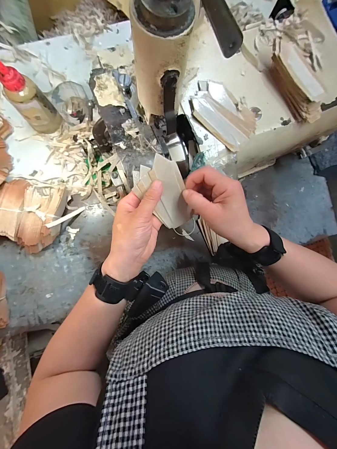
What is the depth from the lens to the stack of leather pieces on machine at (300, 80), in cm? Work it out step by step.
Edge pixels: (274, 39), (319, 118)
True span across the view ≈ 14.8 cm
Span in the image = sqrt((319 - 274)^2 + (118 - 39)^2) = 91 px
Focal length ≈ 190 px
Distance = focal length * true span / span in the image = 190 * 14.8 / 91 = 30.9 cm
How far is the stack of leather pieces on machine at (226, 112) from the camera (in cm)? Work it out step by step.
Edge pixels: (198, 83), (254, 134)
True span across the view ≈ 12.3 cm
Span in the image = sqrt((254 - 198)^2 + (134 - 83)^2) = 76 px
Distance = focal length * true span / span in the image = 190 * 12.3 / 76 = 30.8 cm
